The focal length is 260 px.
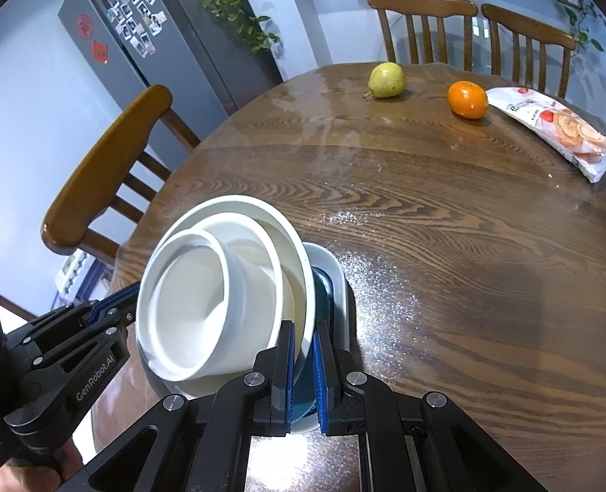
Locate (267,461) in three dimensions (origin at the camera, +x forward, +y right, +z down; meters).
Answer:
(0.148, -0.027, 0.164)

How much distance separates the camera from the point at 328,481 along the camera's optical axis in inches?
5.10

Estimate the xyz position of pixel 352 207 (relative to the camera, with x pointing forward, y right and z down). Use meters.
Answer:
(0.254, 0.049, -0.039)

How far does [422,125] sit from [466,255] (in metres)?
0.20

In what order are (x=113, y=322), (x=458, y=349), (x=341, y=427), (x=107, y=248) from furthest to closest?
(x=107, y=248)
(x=458, y=349)
(x=113, y=322)
(x=341, y=427)

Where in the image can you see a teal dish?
[323, 293]

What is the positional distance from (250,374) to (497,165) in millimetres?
319

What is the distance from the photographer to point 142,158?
1.523ft

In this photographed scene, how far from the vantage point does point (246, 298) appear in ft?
0.37

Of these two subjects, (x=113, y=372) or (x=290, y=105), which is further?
(x=290, y=105)

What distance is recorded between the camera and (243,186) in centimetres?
32.4

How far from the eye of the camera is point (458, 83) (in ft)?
0.85

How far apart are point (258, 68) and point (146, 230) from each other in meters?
1.18

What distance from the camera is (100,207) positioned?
0.35m

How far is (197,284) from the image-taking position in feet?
0.53

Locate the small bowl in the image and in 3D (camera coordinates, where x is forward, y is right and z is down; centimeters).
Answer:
(191, 301), at (16.4, -7.6, 3.7)

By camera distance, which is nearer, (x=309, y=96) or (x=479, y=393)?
(x=479, y=393)

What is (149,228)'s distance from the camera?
34.8 centimetres

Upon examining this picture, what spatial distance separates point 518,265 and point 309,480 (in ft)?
0.80

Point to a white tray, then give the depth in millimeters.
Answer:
(335,267), 188 millimeters
